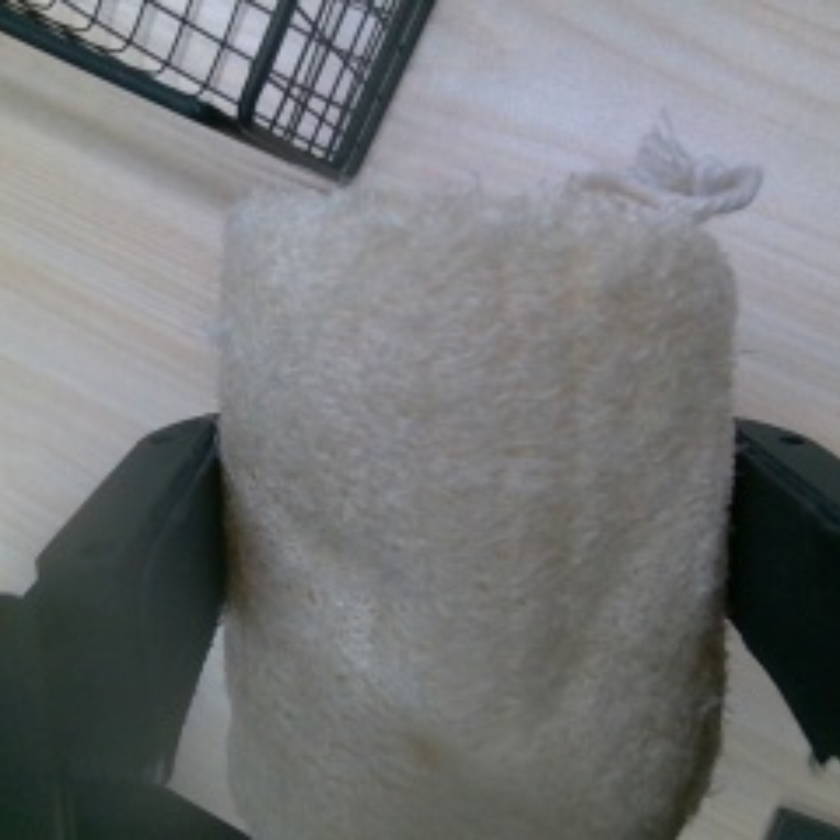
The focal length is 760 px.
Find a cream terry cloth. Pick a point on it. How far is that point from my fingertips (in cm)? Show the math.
Where the fingertips would meet: at (458, 463), depth ≈ 11.2 cm
Cream terry cloth: at (477, 428), depth ≈ 7.3 cm
Forward = object depth - fingertip depth = 7.3 - 11.2 = -3.9 cm
Right of the fingertips ≈ -0.1 cm
Down from the fingertips ≈ -0.6 cm
Total distance = √(forward² + right² + down²) = √((-3.9)² + (-0.1)² + (-0.6)²) = 3.9 cm
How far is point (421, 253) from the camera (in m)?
0.071
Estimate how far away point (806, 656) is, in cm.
7.7
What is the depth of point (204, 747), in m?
0.240
